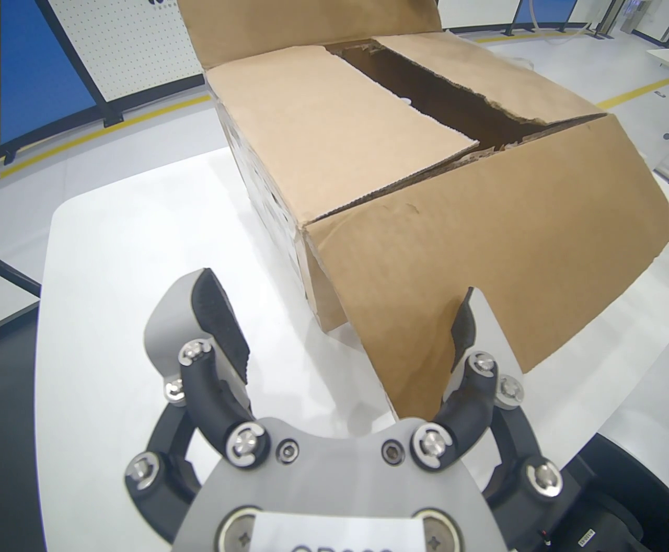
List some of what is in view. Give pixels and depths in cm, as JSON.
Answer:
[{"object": "box", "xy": [334, 133], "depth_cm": 16.3}]

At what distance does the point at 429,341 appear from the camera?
0.126 meters

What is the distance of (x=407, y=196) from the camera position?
0.136 metres

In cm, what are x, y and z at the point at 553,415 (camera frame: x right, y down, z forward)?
(19.9, 13.1, 22.0)

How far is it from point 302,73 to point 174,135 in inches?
70.10

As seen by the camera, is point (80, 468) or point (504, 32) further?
point (504, 32)

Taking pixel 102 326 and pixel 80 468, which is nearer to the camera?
pixel 80 468

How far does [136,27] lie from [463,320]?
2370 mm

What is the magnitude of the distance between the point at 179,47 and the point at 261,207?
7.143 ft

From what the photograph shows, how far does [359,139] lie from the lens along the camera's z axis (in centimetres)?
15.7

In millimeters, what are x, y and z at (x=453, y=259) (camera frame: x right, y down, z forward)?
(60, -9, 134)

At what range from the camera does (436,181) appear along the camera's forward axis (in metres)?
0.141

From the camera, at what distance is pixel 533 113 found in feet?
0.584

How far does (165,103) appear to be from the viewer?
169.0 cm

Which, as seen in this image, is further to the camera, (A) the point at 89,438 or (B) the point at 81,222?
(B) the point at 81,222

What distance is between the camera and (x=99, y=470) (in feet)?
0.640

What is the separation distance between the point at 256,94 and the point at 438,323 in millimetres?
221

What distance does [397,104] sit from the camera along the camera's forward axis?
176 millimetres
